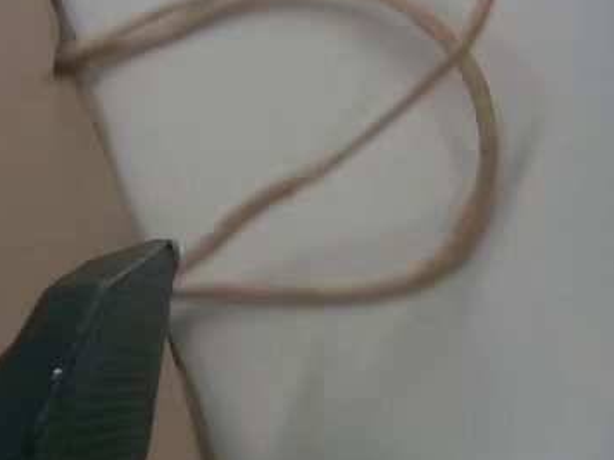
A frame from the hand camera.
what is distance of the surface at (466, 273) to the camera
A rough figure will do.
Its depth is about 13 centimeters.
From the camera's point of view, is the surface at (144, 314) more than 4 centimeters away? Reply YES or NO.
YES
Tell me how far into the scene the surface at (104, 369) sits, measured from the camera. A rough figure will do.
Close to 7 centimeters.
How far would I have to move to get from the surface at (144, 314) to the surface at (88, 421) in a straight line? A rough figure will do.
It's about 2 centimeters.
